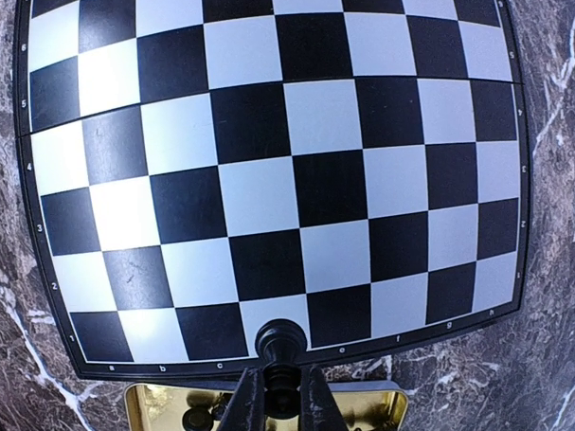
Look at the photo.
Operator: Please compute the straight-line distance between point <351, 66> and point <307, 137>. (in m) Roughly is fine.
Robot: ~0.04 metres
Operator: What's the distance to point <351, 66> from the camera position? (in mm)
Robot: About 132 millimetres from the camera.
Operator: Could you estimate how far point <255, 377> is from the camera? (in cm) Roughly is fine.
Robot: Close to 8 centimetres.
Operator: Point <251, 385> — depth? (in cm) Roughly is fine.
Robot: Depth: 8 centimetres.
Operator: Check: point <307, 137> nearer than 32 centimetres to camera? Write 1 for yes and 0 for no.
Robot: 1
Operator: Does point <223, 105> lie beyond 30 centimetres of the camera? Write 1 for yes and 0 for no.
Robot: 0
